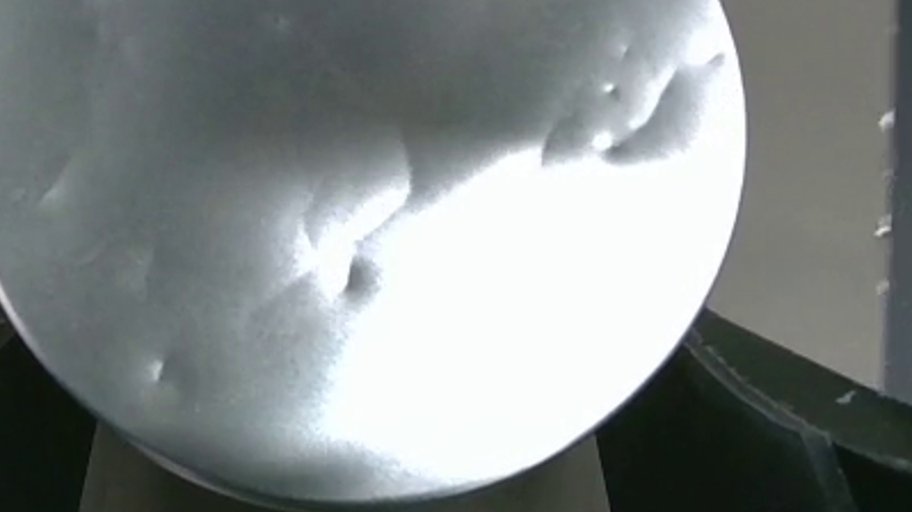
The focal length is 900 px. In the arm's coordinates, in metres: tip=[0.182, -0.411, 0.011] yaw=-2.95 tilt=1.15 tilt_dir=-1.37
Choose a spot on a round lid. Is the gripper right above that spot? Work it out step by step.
Round lid: pixel (355, 85)
Where the gripper would land: (344, 264)
Error right in the picture ≈ 0.004 m
Error up in the picture ≈ 0.008 m
Picture right, in the arm's axes = (cos(yaw), sin(yaw)) = (cos(-2.95), sin(-2.95)) = (-0.982, -0.190)
Picture up, in the arm's axes = (-sin(yaw), cos(yaw)) = (0.190, -0.982)
Move = error right · picture right + error up · picture up = 0.004 · (-0.982, -0.190) + 0.008 · (0.190, -0.982) = (-0.002, -0.009) m
Goal = tip + move = (0.182, -0.411) + (-0.002, -0.009) = (0.180, -0.420) m
Distance to move = √((-0.002)² + (-0.009)²) = 0.009 m
Lined up (within 0.02 m)? 0.009 < 0.02, so yes
